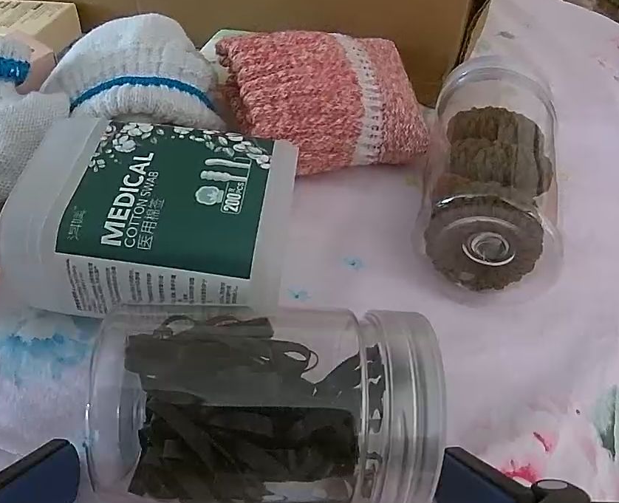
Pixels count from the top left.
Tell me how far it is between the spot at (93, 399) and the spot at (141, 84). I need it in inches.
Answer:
4.9 inches.
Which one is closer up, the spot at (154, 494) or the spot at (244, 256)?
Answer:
The spot at (154, 494).
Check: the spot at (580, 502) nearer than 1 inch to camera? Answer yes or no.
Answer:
No.
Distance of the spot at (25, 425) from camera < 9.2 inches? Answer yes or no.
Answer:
Yes.
